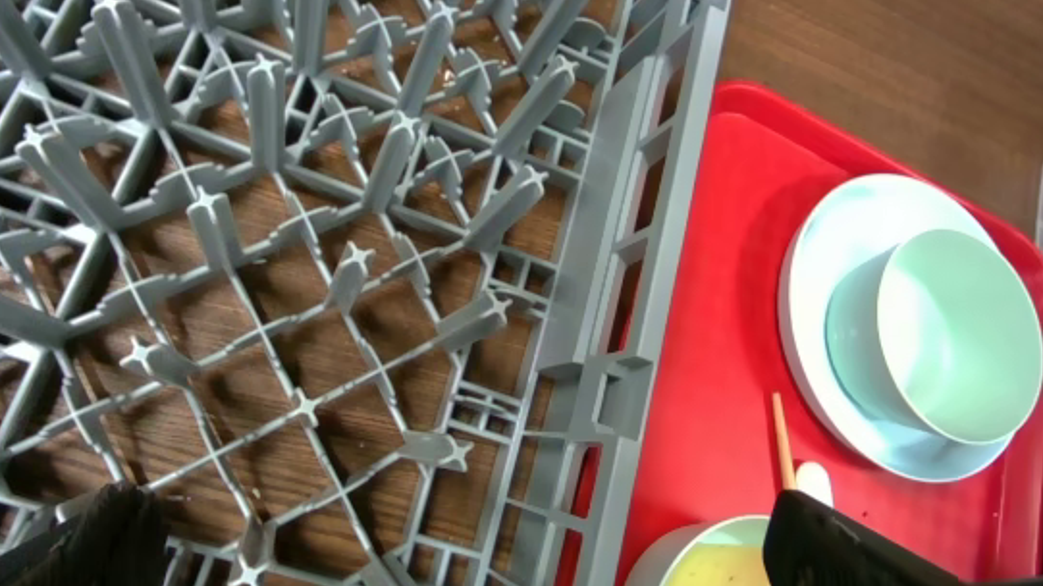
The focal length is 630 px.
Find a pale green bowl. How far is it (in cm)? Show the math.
Pixel: (955, 330)
Edges: (849, 392), (1031, 302)
Size in pixels = sqrt((1031 - 849)^2 + (392 - 302)^2) = 203 px
Actual size ≈ 12.0 cm
Depth = focal length * actual size / size in pixels = 630 * 12.0 / 203 = 37.2 cm
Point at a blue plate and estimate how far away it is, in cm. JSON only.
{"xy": [822, 371], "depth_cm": 36.1}
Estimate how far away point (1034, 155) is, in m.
0.459
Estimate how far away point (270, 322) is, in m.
0.286
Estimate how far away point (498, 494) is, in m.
0.288
